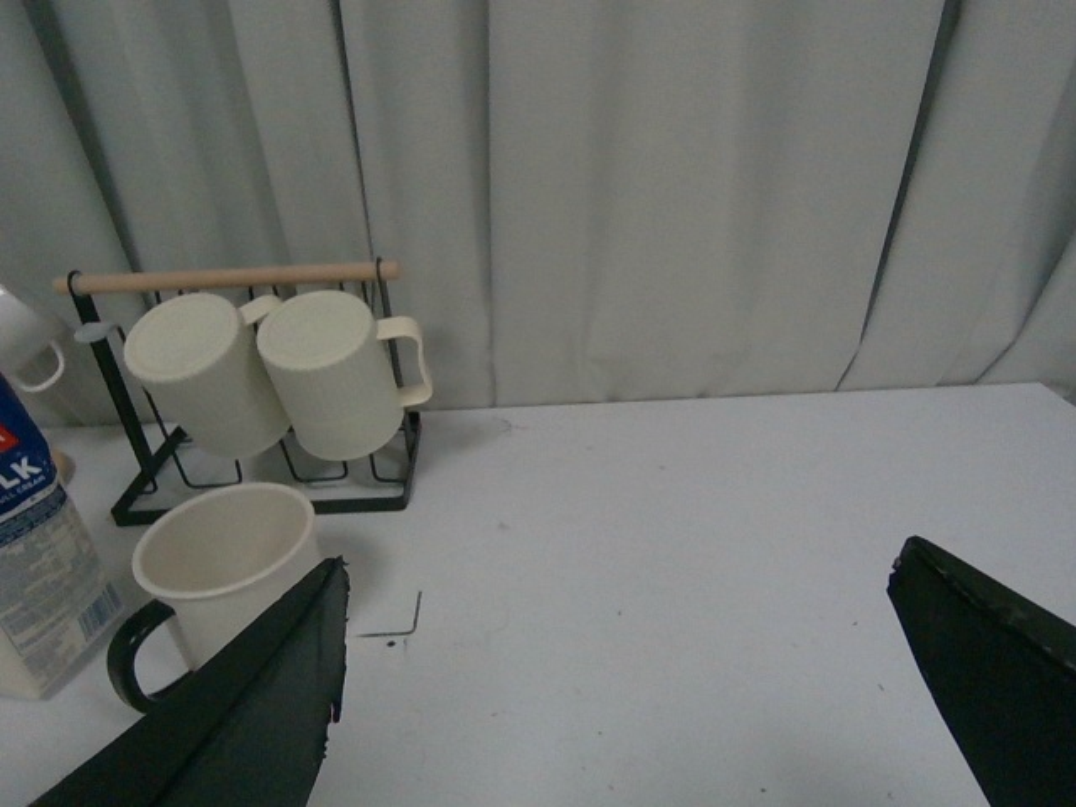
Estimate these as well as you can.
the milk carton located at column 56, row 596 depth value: 35.8cm
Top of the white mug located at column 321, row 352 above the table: 16.5cm
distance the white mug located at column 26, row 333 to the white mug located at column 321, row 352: 24.5cm
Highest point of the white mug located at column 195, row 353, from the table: 16.7cm
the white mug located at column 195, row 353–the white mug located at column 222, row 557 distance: 12.7cm
